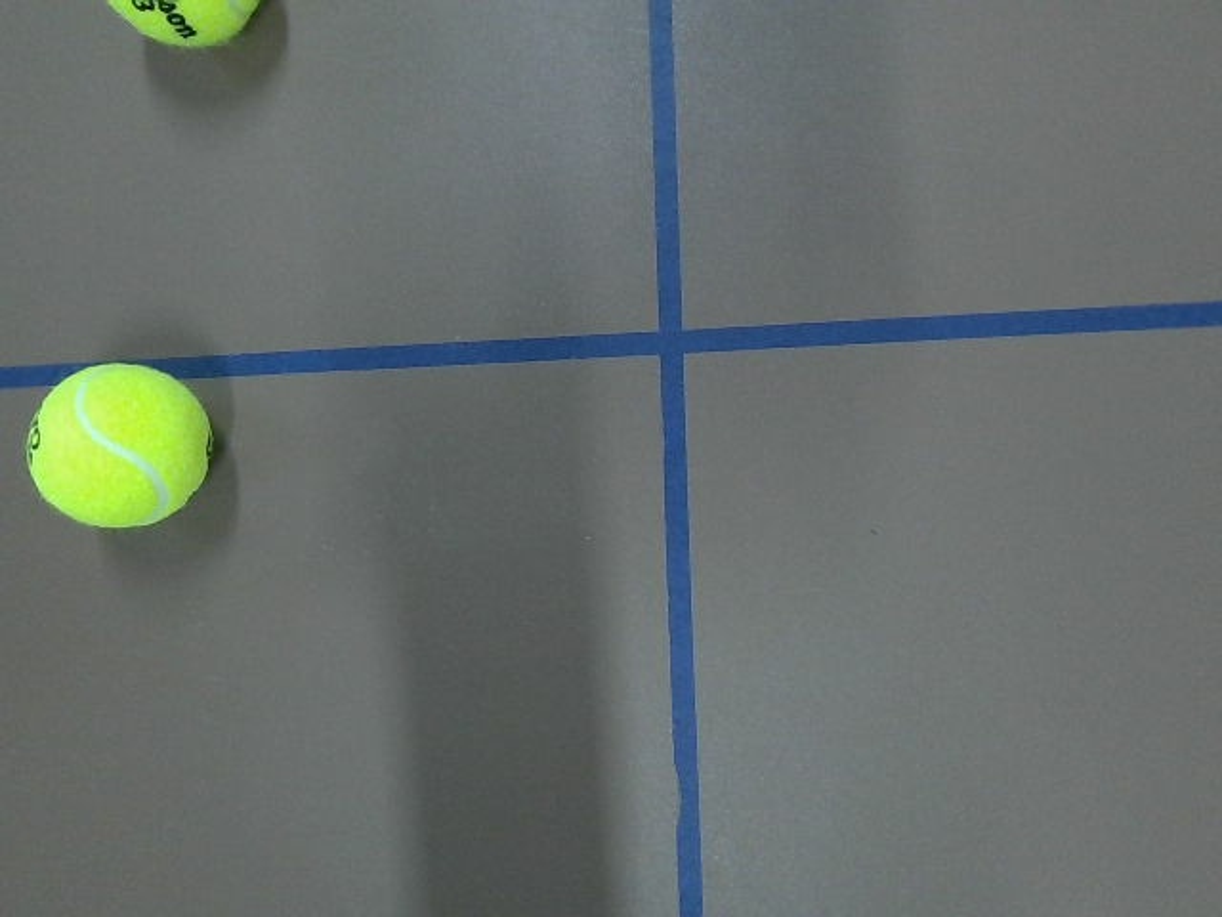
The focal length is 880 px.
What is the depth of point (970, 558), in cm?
36.6
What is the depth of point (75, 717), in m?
0.403
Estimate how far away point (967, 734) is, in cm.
36.6
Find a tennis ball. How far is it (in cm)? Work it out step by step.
Location: (121, 438)
Endpoints: (119, 363), (119, 526)
Apparent size = 526 − 363 = 163 px
Physical size ≈ 6.5 cm
Distance from the camera = focal length × physical size ÷ apparent size = 880 × 6.5 ÷ 163 = 35.1 cm
